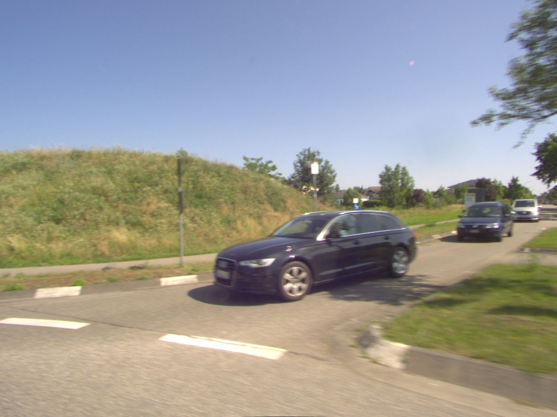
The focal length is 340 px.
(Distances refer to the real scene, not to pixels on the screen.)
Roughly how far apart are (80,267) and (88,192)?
7.31 m

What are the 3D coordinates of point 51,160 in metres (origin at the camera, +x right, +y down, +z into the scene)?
(-10.75, -2.19, 16.34)

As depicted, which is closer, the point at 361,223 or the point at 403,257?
the point at 361,223

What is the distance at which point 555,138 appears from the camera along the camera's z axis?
63.7 meters

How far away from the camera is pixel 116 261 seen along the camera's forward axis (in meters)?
11.3

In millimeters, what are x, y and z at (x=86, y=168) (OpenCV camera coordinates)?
(-9762, -1978, 17510)

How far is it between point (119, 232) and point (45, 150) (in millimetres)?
10185

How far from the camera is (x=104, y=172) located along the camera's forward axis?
681 inches

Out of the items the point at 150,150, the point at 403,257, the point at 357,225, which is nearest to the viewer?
the point at 357,225

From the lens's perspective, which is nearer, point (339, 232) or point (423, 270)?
point (339, 232)

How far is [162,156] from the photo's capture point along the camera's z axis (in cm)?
1958

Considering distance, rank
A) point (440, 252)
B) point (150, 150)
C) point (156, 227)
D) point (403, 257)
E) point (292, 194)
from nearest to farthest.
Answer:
1. point (403, 257)
2. point (440, 252)
3. point (156, 227)
4. point (150, 150)
5. point (292, 194)

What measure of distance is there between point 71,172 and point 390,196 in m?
33.7

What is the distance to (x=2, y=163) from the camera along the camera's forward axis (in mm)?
18191

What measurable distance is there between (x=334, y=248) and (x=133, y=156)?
15.9m

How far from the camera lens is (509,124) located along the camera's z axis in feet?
21.5

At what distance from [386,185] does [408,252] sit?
3638 cm

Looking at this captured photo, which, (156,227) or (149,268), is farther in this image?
(156,227)

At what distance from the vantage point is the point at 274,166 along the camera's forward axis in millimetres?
42031

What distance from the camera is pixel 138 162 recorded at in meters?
18.4

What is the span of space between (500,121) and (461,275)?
323cm

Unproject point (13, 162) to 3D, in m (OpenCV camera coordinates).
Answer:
(-13.85, -2.31, 18.05)

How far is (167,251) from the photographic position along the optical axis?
12.5 m
